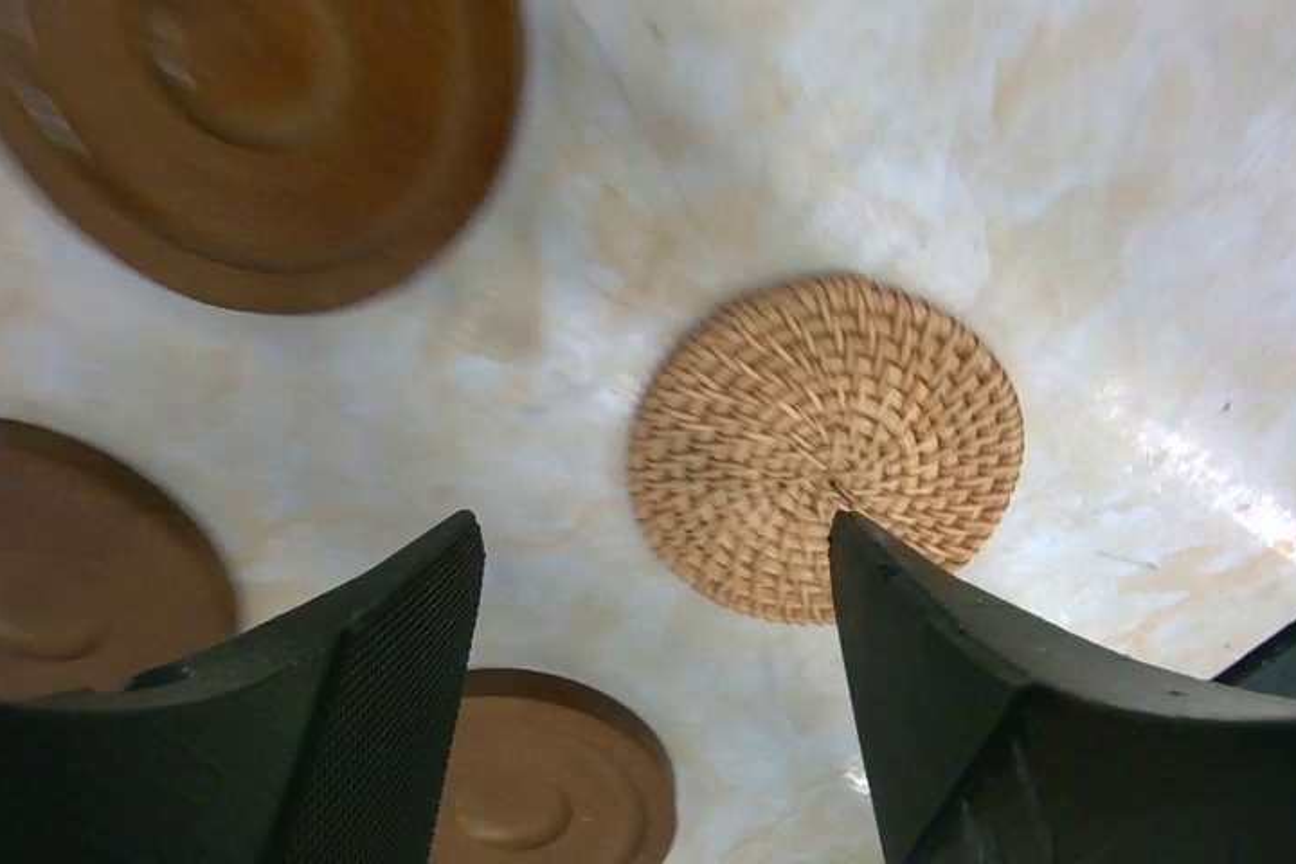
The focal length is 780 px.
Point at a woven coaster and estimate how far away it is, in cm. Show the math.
Location: (830, 405)
Edges: (641, 522), (1002, 369)
Size in pixels = sqrt((1002 - 641)**2 + (522 - 369)**2) = 392 px
Physical size ~ 9.7 cm
Distance = focal length * physical size / size in pixels = 780 * 9.7 / 392 = 19.3 cm
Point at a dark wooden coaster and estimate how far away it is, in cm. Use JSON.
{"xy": [560, 774], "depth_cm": 24.4}
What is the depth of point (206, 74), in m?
0.15
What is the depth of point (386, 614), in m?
0.10
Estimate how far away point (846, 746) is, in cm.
25.2
